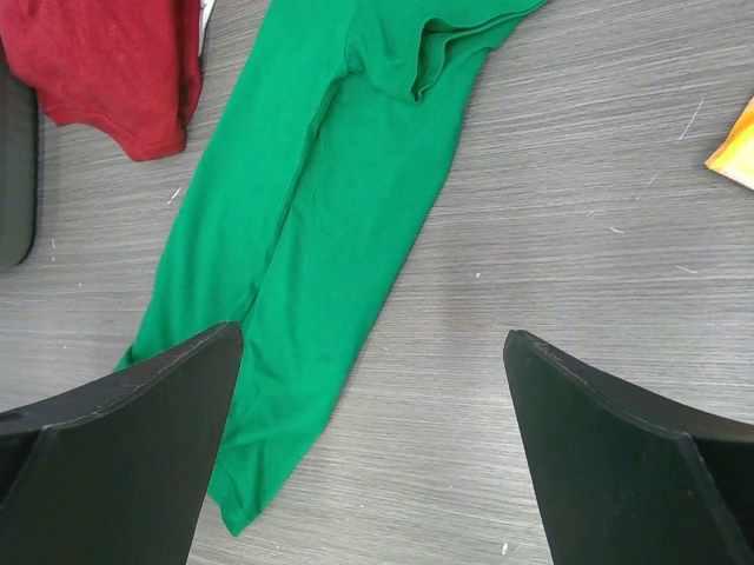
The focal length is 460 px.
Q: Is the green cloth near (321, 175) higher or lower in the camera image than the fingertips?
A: Higher.
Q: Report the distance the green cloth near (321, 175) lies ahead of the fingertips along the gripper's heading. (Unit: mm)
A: 233 mm.
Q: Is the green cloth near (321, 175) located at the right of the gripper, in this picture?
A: No.
